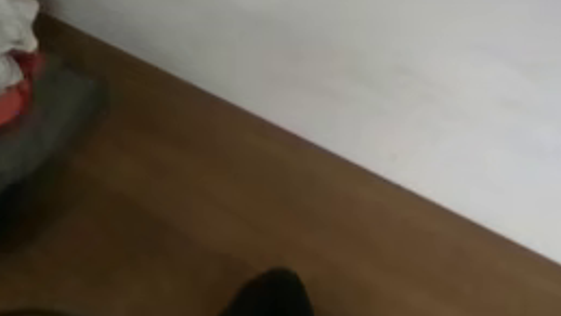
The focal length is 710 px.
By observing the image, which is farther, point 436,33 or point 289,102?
point 289,102

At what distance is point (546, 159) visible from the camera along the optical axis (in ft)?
1.799

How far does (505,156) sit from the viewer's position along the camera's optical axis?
0.573m

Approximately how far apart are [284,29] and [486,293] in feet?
0.942

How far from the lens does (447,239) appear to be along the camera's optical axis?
0.643 m

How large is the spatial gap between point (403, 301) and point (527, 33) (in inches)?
9.86

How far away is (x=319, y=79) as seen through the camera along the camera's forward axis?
0.637 metres

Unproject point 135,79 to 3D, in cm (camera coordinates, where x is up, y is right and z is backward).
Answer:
(8.7, -16.1, -77.1)

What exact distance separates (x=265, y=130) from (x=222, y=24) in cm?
12.1

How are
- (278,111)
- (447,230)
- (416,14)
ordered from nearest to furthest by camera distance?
1. (416,14)
2. (447,230)
3. (278,111)

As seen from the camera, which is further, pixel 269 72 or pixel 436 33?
pixel 269 72

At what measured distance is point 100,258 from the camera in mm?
636

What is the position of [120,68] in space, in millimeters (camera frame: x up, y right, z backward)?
(101, -180, -781)

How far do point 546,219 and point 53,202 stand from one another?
45.0 centimetres

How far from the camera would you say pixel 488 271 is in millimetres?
622

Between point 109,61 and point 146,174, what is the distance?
0.169 metres

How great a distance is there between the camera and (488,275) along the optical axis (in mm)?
621

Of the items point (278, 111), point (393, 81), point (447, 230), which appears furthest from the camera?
point (278, 111)

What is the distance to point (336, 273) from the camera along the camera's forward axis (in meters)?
0.624

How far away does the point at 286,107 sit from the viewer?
2.279 ft

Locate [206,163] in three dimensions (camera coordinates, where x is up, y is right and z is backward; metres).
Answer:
(-0.005, -0.074, -0.699)

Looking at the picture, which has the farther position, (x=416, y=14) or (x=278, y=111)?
(x=278, y=111)

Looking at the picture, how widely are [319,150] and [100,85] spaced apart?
0.798 ft
